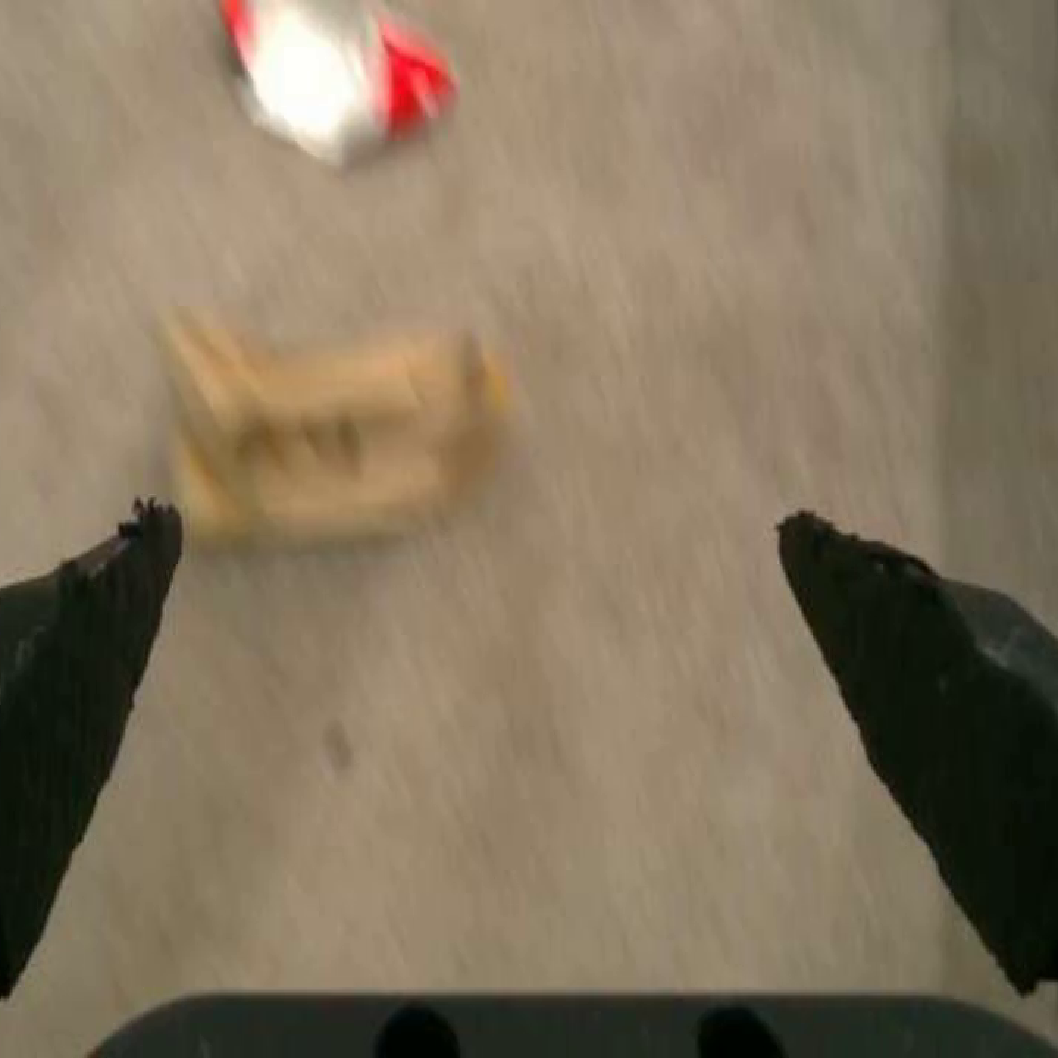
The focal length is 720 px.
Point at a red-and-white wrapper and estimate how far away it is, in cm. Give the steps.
Position in the image: (337, 75)
Opposite edges: (243, 83), (454, 83)
Span in pixels = 454 - 243 = 211 px
Real span ≈ 15.0 cm
Distance from the camera = focal length * real span / span in pixels = 720 * 15.0 / 211 = 51.2 cm
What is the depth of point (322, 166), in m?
0.480
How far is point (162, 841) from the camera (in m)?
0.304
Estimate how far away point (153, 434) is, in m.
0.379
